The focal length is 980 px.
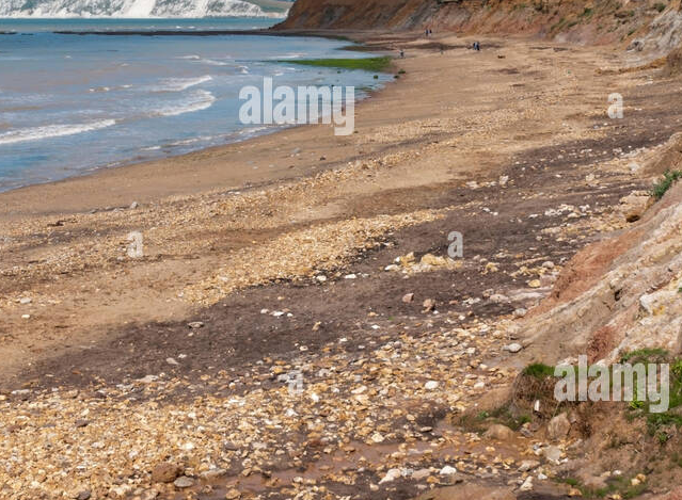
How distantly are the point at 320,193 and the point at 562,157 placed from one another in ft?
18.3

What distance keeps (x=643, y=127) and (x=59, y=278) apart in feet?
54.3

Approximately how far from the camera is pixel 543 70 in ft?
179

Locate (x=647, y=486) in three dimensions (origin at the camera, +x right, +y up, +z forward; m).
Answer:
(2.18, -1.68, 7.33)

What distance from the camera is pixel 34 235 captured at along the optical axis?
1974 centimetres

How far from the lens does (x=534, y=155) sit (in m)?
23.4

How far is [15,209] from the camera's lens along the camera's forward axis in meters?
22.9

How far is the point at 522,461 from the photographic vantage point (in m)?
8.24

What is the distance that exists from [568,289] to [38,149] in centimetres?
2583

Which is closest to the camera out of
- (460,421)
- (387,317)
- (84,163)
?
(460,421)

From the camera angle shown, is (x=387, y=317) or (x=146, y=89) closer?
(x=387, y=317)

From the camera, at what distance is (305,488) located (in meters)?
8.06

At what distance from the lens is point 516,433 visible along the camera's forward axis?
8716mm

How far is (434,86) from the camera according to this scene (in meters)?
51.9

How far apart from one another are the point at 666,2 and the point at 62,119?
47.2 metres

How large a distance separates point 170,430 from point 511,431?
10.2ft

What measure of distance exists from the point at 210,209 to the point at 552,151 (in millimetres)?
8319

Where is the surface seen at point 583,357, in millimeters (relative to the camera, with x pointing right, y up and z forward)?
(2227, -978, 9322)

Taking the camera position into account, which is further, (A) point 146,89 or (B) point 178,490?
(A) point 146,89

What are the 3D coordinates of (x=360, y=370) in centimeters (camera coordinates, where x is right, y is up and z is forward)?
(20, -126, 1061)

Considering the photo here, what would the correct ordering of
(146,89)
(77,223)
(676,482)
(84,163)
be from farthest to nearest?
(146,89) > (84,163) > (77,223) > (676,482)

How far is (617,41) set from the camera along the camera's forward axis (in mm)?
73729

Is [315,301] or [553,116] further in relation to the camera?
[553,116]
